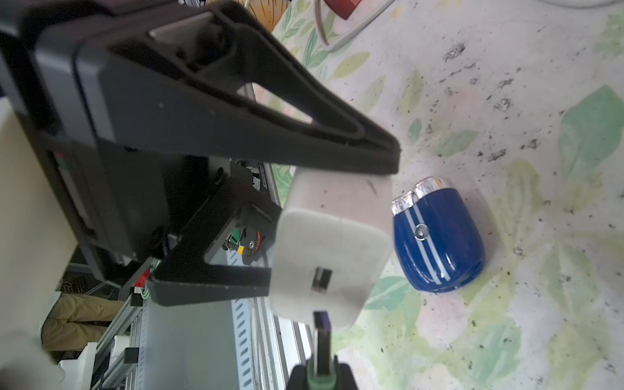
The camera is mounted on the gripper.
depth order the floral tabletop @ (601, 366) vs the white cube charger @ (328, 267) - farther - the floral tabletop
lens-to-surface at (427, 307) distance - 21.5 centimeters
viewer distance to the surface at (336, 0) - 37.8 centimeters
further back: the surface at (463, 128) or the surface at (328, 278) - the surface at (463, 128)
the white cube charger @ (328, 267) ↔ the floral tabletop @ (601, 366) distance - 15.8 centimeters
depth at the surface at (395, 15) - 32.8 centimeters
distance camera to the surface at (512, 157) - 19.9 centimeters
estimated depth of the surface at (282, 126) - 8.5 centimeters
